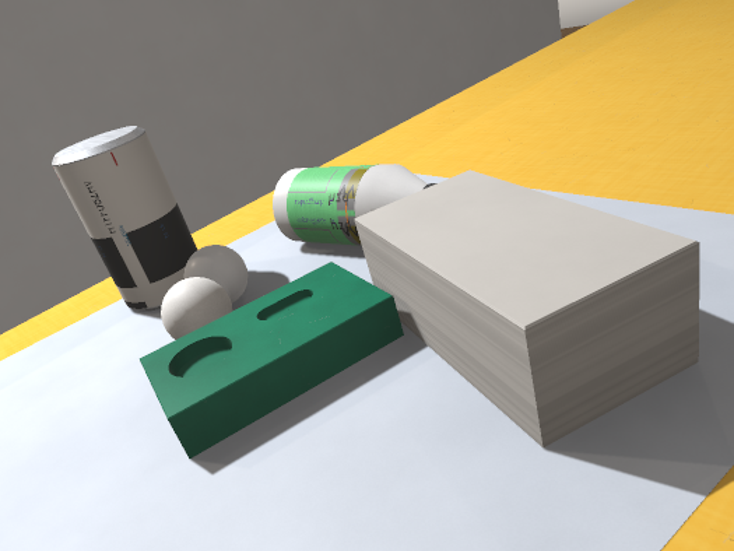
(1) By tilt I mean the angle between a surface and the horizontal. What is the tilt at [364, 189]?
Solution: Around 42 deg
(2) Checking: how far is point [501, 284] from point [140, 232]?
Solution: Around 0.272 meters
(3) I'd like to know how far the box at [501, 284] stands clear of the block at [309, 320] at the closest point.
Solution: Around 0.004 meters
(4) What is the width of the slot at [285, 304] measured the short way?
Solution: Around 0.015 meters
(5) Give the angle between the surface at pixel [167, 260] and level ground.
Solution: Around 90 deg
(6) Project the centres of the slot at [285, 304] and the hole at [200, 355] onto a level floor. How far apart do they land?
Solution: Around 0.054 meters
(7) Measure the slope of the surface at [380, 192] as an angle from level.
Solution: Around 51 deg
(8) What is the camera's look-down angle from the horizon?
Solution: Around 26 deg
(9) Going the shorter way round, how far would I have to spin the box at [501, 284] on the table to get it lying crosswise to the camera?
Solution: Around 66 deg
